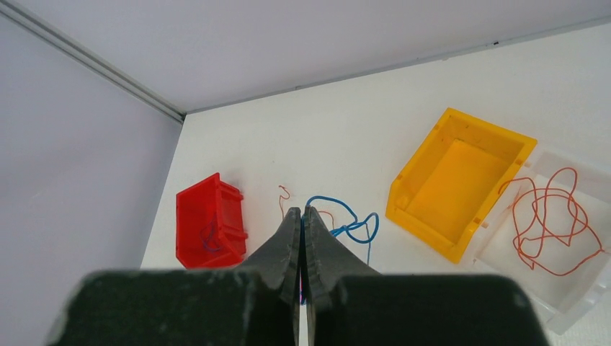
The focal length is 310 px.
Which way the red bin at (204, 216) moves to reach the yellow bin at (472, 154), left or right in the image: right.
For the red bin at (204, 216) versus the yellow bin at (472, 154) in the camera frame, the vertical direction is down.
